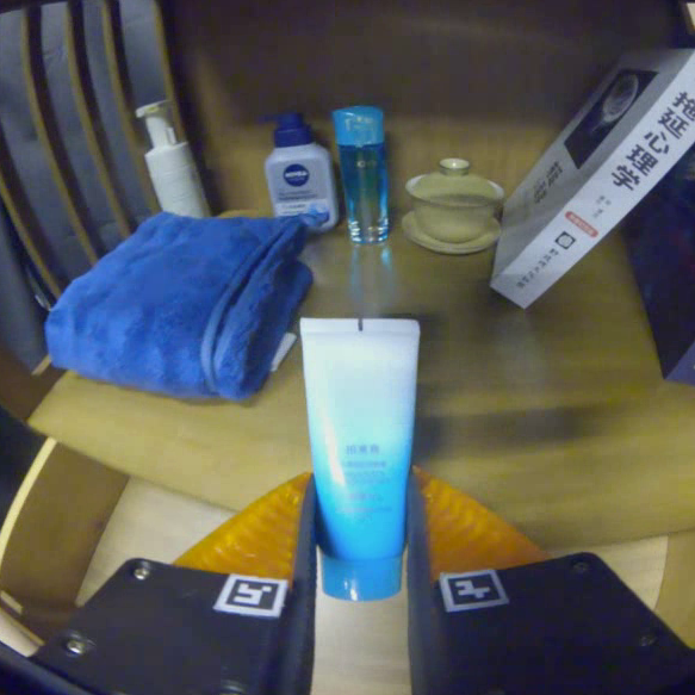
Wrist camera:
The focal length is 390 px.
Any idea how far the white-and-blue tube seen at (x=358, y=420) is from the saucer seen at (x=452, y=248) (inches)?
Roughly 8.7 in

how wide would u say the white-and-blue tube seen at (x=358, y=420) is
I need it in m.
Roughly 0.032 m

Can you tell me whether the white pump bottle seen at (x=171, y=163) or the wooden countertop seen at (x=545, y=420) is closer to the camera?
The wooden countertop

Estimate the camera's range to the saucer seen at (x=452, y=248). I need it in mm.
Roughly 302 mm

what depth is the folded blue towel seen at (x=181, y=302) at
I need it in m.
Roughly 0.200 m

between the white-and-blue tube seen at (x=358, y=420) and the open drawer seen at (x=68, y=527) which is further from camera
The open drawer

